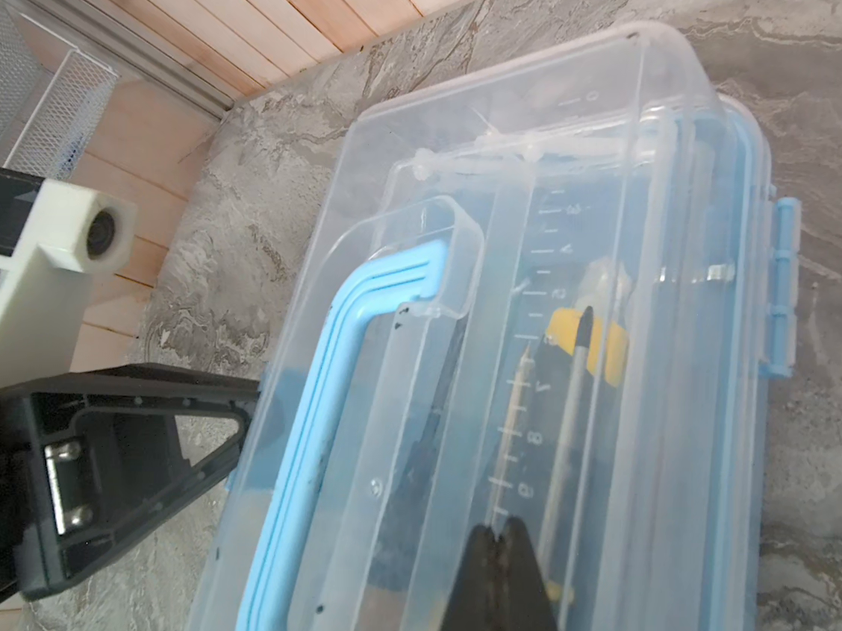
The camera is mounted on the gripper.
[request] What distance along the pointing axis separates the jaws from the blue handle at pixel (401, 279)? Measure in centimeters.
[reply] 6.9 centimeters
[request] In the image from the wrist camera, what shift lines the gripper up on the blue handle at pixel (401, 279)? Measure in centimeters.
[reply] left: 2.4 centimeters, up: 1.8 centimeters
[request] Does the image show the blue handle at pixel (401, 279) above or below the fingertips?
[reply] above
